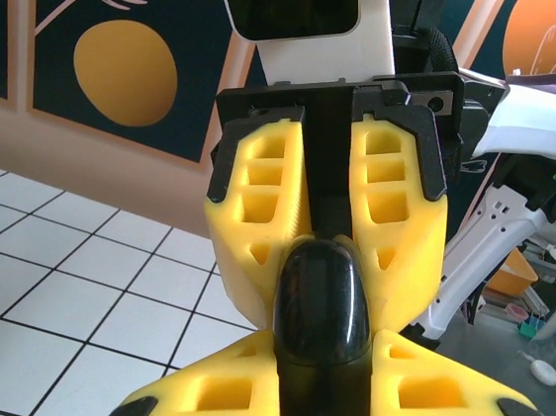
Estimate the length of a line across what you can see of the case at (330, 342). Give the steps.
Real size ≈ 2.0 cm
Edge pixels: (274, 342), (371, 342)
Size in the image = 371 - 274 = 97 px
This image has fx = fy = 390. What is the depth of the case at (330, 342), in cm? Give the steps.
Depth = focal length * real size / size in the image = 390 * 2.0 / 97 = 8.0 cm
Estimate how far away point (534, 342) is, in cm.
79.1
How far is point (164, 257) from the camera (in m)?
0.645
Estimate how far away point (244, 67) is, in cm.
66.5
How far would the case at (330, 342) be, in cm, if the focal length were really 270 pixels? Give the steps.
Depth = focal length * real size / size in the image = 270 * 2.0 / 97 = 5.6 cm
